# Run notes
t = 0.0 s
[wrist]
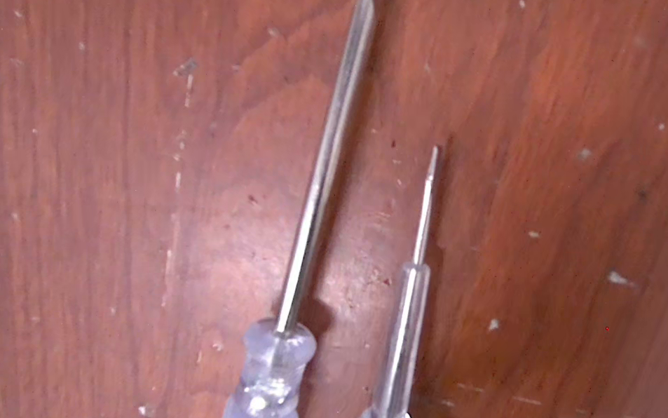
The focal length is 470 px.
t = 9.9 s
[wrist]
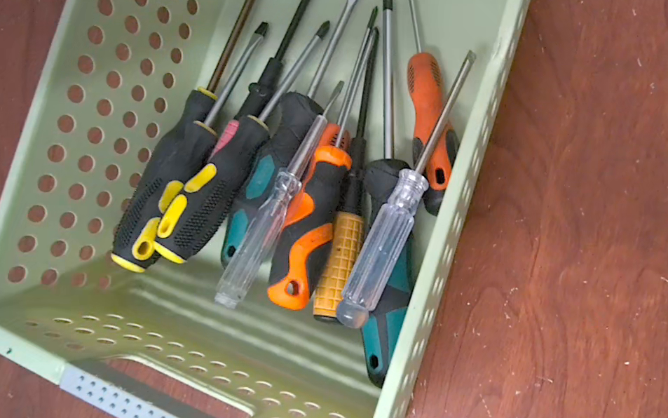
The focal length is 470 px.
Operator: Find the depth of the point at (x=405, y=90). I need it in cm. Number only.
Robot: 27.5
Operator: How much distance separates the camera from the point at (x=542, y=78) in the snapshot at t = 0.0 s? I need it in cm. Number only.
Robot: 8.7
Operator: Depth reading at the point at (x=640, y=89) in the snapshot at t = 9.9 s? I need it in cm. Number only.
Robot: 22.3
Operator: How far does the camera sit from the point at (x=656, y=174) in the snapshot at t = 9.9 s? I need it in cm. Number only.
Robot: 21.2
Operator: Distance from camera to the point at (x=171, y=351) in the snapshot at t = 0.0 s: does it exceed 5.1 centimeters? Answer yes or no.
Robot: Yes
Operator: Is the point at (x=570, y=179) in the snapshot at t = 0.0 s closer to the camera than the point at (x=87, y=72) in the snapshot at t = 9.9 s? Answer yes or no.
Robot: Yes
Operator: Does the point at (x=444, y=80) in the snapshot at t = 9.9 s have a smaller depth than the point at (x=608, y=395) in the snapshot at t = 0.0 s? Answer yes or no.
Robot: No
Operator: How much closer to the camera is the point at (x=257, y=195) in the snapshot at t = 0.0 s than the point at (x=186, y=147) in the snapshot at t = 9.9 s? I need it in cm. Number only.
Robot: 18.5
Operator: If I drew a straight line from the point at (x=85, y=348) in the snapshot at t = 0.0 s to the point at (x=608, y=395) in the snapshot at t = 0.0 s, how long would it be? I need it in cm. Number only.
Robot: 12.8
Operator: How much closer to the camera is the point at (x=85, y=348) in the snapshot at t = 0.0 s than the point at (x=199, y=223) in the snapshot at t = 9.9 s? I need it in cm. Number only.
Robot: 13.8
